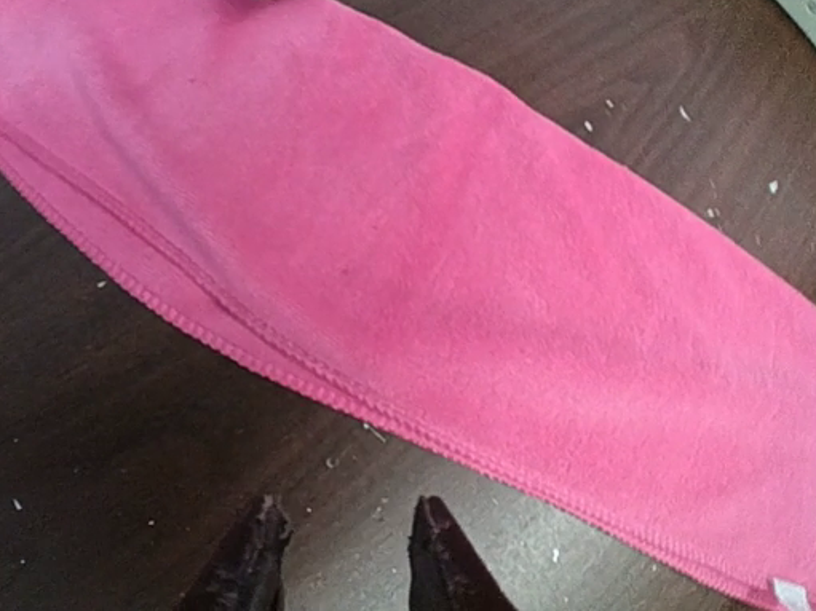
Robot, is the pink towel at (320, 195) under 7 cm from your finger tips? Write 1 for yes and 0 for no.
0
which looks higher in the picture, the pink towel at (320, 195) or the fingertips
the pink towel at (320, 195)
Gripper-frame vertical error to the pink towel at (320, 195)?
2.1 cm up
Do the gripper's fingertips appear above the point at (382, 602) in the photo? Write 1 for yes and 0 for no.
1
